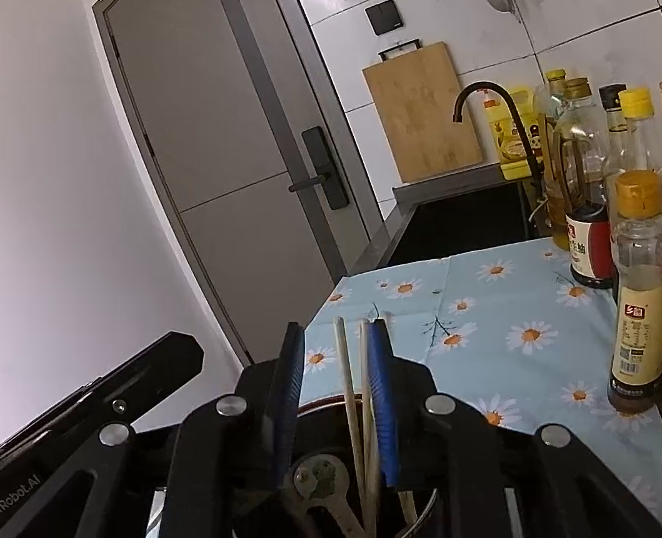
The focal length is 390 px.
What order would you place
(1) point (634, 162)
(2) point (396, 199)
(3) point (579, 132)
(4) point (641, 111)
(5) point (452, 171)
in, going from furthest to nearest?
(2) point (396, 199) > (5) point (452, 171) > (3) point (579, 132) > (1) point (634, 162) > (4) point (641, 111)

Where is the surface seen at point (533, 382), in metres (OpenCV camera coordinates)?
(0.202, 0.117, 0.336)

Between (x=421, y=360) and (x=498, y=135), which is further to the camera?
(x=498, y=135)

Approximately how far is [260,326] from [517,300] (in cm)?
137.3

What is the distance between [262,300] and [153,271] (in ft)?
1.640

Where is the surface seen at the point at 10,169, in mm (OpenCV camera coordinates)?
(-1162, -331, 987)

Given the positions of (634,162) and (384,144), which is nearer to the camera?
(634,162)

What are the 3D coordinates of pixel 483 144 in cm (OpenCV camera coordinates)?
(43.1, -34.4, 98.0)

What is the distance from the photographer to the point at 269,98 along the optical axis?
1.185 m

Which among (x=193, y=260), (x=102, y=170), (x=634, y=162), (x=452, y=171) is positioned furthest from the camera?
(x=193, y=260)

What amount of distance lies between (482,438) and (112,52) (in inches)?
73.56

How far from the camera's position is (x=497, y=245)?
66.1cm

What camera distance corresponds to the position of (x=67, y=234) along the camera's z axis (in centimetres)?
120.4

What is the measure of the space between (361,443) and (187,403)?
163.8cm

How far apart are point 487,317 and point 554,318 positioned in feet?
0.302

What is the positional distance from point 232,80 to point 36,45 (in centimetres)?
93.0

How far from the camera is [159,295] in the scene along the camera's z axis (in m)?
1.556

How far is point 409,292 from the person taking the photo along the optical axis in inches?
24.25

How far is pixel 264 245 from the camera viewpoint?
1.482 meters

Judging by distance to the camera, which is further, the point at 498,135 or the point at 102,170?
the point at 102,170

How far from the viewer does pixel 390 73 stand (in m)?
0.978

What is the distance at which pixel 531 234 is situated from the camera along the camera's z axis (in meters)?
0.654

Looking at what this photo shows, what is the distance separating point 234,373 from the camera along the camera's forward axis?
1867mm
